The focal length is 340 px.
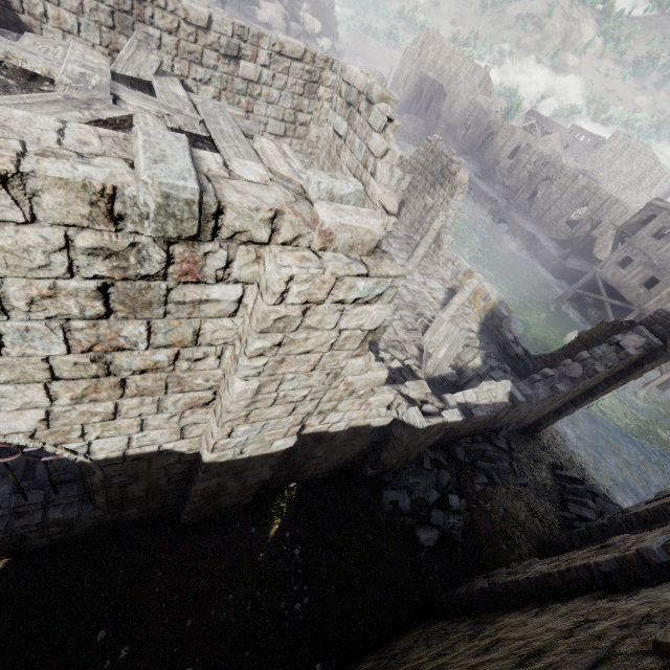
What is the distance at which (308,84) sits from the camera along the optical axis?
10461mm

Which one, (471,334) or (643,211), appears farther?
(643,211)

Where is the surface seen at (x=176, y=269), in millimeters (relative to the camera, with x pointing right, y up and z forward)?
(-1200, 495, 2535)

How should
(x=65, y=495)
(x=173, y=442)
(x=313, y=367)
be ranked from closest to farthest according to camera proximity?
1. (x=313, y=367)
2. (x=173, y=442)
3. (x=65, y=495)

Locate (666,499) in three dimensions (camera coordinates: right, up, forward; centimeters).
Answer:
(815, -406, 824)

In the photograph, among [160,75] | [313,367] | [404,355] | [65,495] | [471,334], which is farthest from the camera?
[471,334]

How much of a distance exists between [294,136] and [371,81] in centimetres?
338

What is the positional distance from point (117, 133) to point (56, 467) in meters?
7.06

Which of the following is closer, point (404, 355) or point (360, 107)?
point (360, 107)

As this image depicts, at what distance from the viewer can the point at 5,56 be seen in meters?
5.02

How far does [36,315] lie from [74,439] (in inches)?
80.5

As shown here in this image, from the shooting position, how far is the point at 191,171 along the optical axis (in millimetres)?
2223

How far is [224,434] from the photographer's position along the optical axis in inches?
170

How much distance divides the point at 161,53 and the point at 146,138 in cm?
932

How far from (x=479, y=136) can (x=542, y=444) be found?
2462 inches

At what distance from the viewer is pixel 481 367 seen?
13.6 meters

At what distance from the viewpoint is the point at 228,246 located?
99.9 inches

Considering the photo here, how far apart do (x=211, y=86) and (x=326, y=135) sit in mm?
3612

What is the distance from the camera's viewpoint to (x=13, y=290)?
7.32ft

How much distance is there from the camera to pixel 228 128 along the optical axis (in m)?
6.36

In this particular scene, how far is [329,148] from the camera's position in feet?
36.1

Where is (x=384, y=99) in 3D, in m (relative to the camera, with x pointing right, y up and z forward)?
(1.33, 6.26, 8.93)
